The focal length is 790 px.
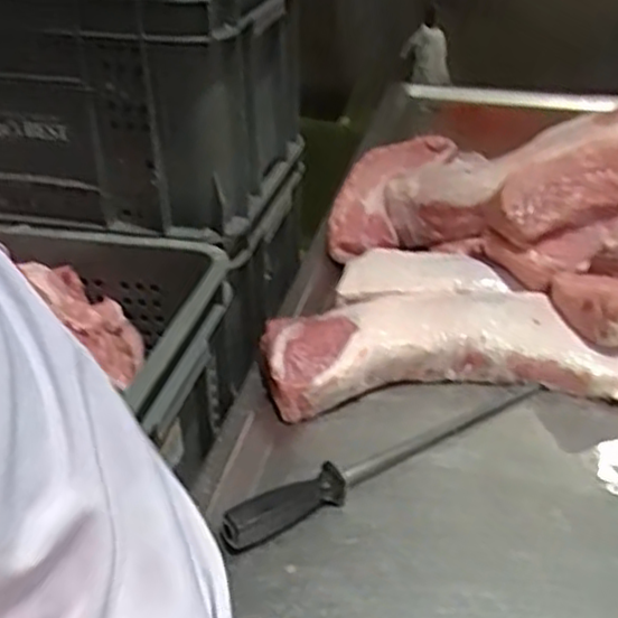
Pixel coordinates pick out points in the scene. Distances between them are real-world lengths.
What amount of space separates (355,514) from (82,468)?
46.6 cm

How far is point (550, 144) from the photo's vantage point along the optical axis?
1.045 metres

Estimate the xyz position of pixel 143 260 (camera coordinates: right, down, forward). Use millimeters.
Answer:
(-174, -52, 846)

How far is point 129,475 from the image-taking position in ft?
1.093

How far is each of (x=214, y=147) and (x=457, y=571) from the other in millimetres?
465

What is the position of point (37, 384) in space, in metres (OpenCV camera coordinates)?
(-0.109, 0.031, 0.327)

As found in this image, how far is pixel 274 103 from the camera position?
949mm

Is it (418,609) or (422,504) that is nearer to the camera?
(418,609)

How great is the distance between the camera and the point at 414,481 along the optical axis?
0.774 meters

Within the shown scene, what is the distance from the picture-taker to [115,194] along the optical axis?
33.04 inches

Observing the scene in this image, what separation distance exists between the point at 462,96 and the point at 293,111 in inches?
35.05

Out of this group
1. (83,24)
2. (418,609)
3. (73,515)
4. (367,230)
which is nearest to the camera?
(73,515)

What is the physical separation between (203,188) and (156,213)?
0.210 ft

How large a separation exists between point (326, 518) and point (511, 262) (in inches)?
16.44

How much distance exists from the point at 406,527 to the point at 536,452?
0.595ft

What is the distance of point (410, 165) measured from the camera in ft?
4.096

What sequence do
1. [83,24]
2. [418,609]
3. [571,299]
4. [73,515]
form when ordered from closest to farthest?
1. [73,515]
2. [418,609]
3. [83,24]
4. [571,299]

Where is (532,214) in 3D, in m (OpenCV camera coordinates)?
(0.266, -0.113, 0.924)

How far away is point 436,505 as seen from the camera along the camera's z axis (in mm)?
750

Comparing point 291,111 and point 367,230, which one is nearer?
point 291,111

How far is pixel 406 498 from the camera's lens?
75.8 centimetres

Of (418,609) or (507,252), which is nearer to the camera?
(418,609)

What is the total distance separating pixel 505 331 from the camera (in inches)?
35.31
